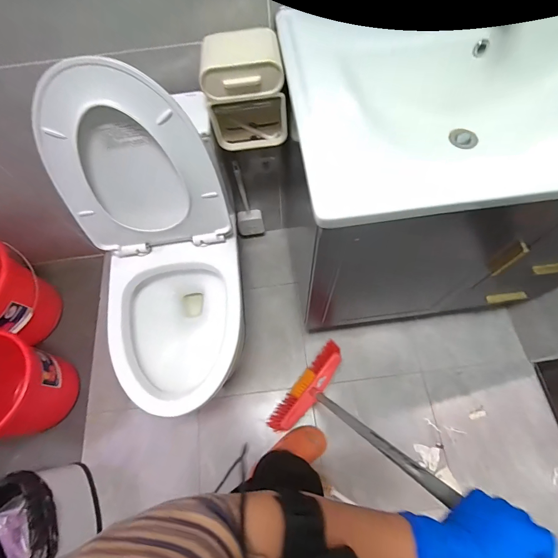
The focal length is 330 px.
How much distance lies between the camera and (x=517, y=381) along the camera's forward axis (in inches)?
43.53

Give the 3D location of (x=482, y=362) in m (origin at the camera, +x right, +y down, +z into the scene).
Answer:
(0.704, 0.288, 1.127)

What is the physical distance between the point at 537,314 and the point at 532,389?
256mm

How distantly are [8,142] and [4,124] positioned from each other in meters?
0.063

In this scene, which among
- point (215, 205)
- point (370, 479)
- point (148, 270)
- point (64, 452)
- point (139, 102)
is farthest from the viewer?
point (64, 452)

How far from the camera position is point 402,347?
1.187m

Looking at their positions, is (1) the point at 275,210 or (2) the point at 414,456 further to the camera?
(1) the point at 275,210

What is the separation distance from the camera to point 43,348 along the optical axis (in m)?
1.237

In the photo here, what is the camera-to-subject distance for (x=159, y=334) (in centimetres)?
105.1

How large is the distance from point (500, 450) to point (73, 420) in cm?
146.9

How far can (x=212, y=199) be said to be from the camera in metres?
0.802

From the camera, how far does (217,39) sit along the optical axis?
67.9 centimetres

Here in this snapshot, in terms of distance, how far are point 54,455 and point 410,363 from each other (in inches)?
52.12

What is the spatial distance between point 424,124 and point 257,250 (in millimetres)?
809

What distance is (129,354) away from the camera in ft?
2.831

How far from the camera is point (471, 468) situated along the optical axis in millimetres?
1025

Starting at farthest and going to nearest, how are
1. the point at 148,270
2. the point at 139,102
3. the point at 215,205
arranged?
the point at 148,270 > the point at 215,205 > the point at 139,102

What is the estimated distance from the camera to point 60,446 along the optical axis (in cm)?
117.8

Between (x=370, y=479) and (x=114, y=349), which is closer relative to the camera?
(x=114, y=349)

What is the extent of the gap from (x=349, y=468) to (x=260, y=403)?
1.193 feet

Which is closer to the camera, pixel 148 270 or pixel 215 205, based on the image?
pixel 215 205

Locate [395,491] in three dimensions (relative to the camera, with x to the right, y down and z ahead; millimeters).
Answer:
(351, 639, 980)

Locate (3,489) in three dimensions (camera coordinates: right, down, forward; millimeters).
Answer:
(-749, 572, 882)
